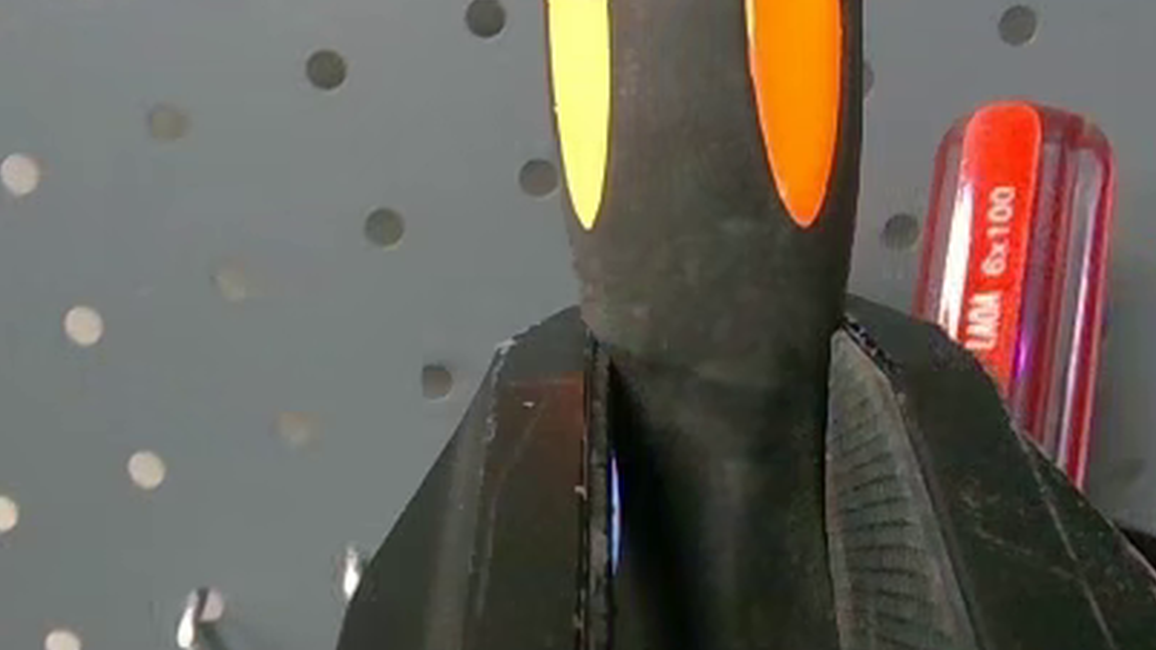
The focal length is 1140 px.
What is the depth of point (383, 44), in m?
0.200
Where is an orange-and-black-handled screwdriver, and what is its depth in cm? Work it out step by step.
Position in the image: (705, 30)
Edge pixels: (567, 176), (855, 176)
Size in pixels = 855 − 567 = 288 px
Actual size ≈ 2.3 cm
Depth = focal length × actual size / size in pixels = 1140 × 2.3 / 288 = 9.1 cm
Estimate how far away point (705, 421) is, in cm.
8.7
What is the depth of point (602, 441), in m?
0.075
